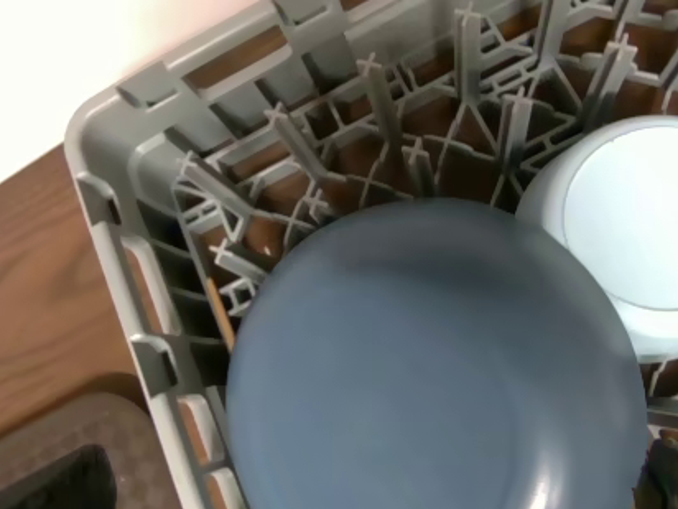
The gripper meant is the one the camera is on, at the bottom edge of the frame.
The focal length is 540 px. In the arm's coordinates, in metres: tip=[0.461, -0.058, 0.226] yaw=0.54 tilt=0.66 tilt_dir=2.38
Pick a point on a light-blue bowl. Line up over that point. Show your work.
Light-blue bowl: at (438, 396)
Going straight down, the gripper lands at: (428, 443)
Gap right in the picture ~ 0.005 m
Gap up in the picture ~ 0.018 m
Picture right, in the arm's axes = (cos(yaw), sin(yaw)) = (cos(0.54), sin(0.54)) = (0.858, 0.514)
Picture up, in the arm's axes = (-sin(yaw), cos(yaw)) = (-0.514, 0.858)
Move = gap right * picture right + gap up * picture up = 0.005 * (0.858, 0.514) + 0.018 * (-0.514, 0.858) = (-0.005, 0.018) m
Target = tip + move = (0.461, -0.058) + (-0.005, 0.018) = (0.456, -0.040) m
Distance to move = sqrt((-0.005)**2 + 0.018**2) = 0.019 m
Lined up before moving (within 0.02 m)? 0.019 < 0.02, so yes
